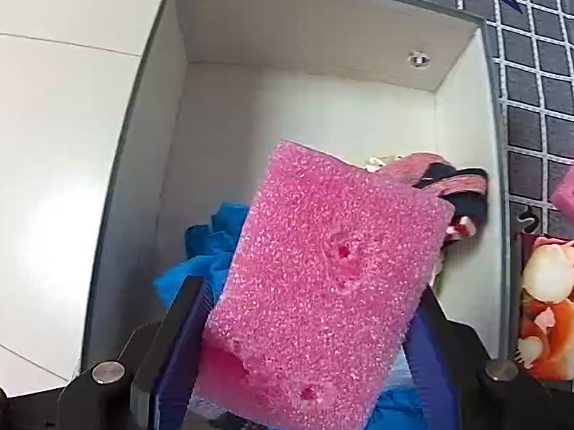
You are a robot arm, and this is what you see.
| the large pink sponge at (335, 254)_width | 4.5 centimeters |
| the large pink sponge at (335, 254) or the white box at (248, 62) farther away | the white box |
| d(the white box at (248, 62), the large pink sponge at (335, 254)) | 23.9 centimeters |
